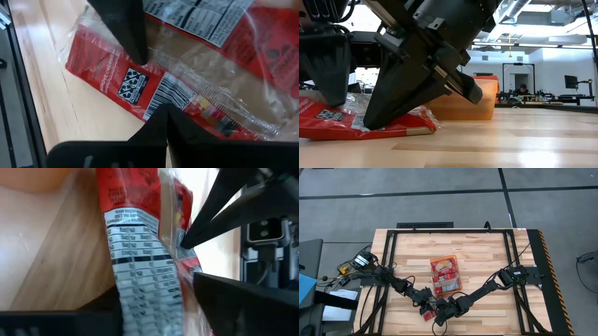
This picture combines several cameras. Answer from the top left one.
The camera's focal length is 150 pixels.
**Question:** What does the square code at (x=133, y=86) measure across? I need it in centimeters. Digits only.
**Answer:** 2.0

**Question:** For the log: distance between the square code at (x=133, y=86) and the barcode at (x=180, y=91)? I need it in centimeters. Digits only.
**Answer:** 4.1

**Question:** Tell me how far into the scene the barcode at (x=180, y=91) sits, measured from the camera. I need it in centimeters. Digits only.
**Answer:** 12.1

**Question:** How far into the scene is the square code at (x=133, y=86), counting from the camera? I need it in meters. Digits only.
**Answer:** 0.135

